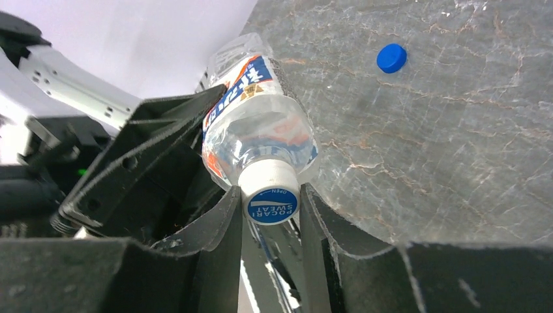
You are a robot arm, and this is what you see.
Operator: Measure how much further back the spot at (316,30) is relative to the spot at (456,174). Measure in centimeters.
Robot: 19.8
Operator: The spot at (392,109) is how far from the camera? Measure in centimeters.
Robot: 30.0
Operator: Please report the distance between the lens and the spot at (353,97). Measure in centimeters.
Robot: 34.6
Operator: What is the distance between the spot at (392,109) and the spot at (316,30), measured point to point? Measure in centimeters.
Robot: 20.7
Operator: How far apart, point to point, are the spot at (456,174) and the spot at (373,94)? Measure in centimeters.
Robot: 12.8
